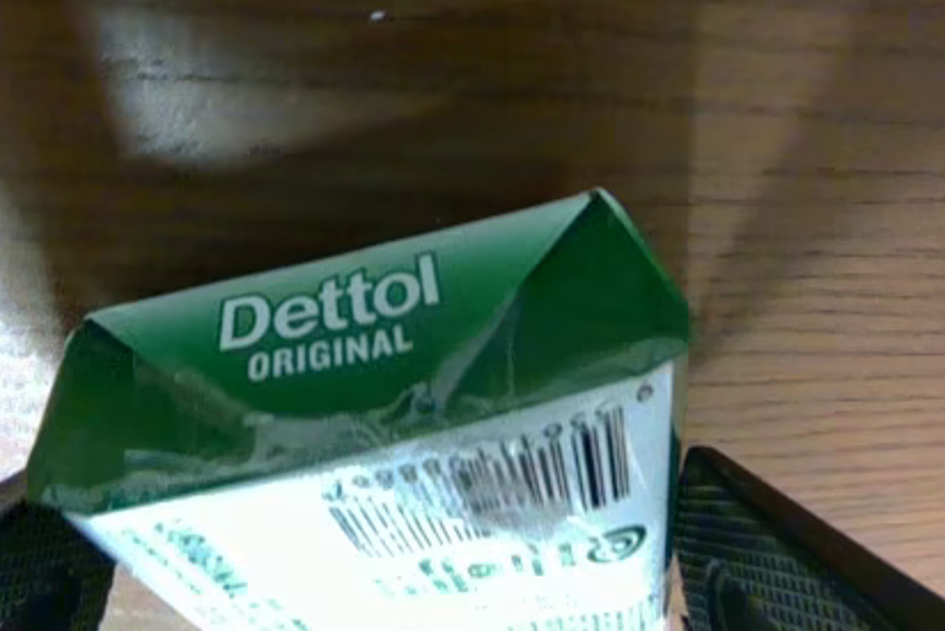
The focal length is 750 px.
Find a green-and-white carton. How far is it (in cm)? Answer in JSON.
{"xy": [361, 443], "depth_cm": 5.9}
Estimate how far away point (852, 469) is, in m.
0.130
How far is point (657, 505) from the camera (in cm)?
7.2
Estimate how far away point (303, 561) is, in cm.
7.0
